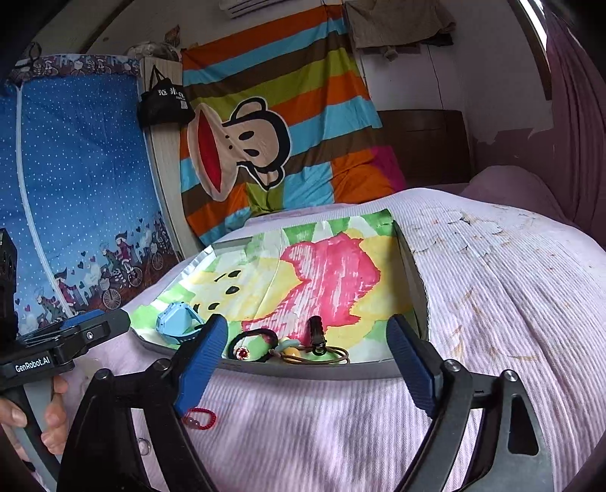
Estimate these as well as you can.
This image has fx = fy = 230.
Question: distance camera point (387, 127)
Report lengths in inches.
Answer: Roughly 50.5 in

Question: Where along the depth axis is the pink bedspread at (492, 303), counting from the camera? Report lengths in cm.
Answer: Roughly 17.3 cm

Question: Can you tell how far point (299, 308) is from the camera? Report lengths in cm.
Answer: Roughly 26.6 cm

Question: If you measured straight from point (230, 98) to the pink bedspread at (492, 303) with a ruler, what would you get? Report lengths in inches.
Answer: Roughly 68.1 in

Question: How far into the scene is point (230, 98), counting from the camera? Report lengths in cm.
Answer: Roughly 127.9 cm

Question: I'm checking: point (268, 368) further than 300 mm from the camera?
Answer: No

